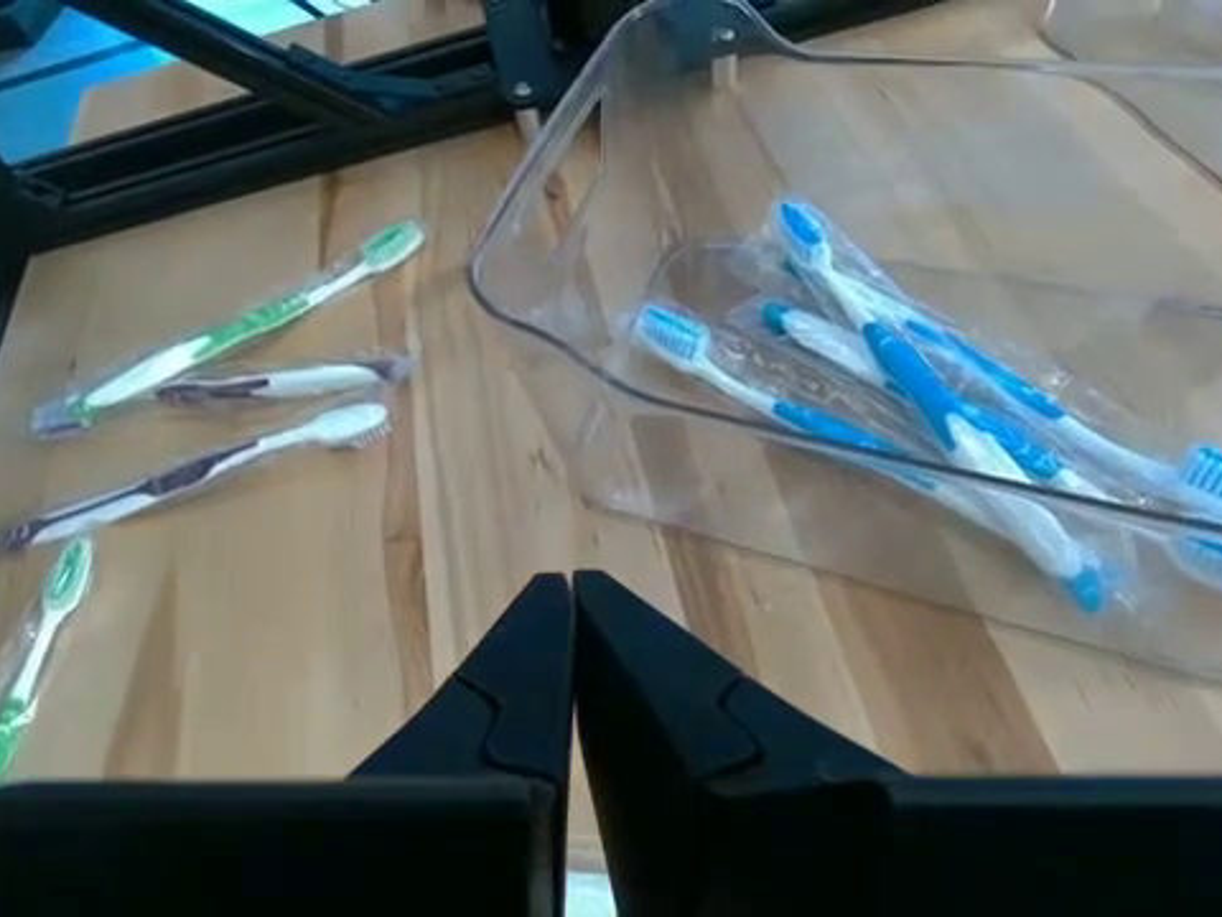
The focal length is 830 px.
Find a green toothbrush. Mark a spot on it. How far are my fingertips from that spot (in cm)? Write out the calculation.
Where the fingertips would meet: at (582, 598), depth ≈ 10.9 cm
Green toothbrush: at (64, 416), depth ≈ 38.1 cm
Ahead = object depth − fingertip depth = 38.1 − 10.9 = 27.2 cm
Right of the fingertips ≈ -21.4 cm
Down from the fingertips ≈ -3.8 cm
Total distance = √(ahead² + right² + down²) = √(27.2² + (-21.4)² + (-3.8)²) = 34.8 cm
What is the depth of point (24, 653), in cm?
31.4
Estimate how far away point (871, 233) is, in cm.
34.9
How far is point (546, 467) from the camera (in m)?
0.316
